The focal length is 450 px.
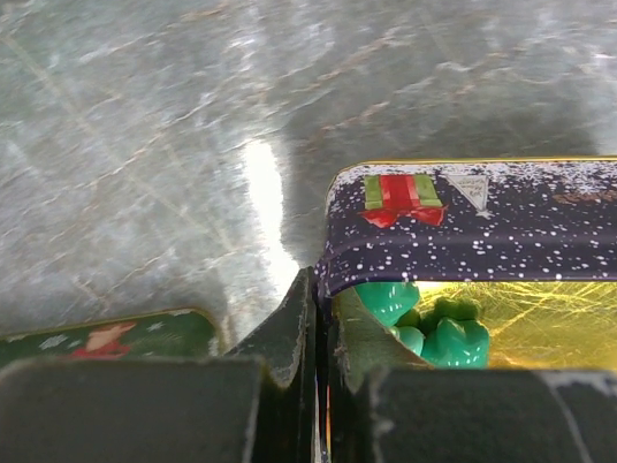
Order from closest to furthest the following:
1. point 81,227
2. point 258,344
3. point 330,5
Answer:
point 258,344, point 330,5, point 81,227

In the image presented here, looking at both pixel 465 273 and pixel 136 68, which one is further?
pixel 136 68

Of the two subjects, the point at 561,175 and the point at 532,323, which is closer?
the point at 561,175

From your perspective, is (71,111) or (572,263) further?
(71,111)

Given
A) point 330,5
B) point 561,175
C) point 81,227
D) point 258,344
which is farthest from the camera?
point 81,227

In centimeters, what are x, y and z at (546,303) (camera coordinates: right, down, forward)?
(9.4, 2.9, 17.4)

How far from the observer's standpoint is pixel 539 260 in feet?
0.31

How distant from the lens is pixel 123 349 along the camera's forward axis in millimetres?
190

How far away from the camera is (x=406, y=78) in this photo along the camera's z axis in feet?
0.60

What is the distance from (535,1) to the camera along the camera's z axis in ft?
0.57

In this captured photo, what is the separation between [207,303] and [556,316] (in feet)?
0.50

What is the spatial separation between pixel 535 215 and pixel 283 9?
130 millimetres

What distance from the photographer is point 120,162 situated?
19.9 centimetres

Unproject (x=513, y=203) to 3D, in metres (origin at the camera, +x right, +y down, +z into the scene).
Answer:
(0.052, -0.007, 0.111)

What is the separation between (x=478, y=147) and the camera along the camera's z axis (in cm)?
19.1

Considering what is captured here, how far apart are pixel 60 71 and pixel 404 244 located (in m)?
0.17

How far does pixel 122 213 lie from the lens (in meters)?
0.21

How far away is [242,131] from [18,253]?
0.12 meters

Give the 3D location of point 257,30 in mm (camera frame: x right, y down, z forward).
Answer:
(-21, -81, 181)

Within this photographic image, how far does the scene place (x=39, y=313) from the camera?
0.22 metres

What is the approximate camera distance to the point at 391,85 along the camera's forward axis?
7.30 inches

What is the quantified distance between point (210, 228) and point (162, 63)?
0.237 ft

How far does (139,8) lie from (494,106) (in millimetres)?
151
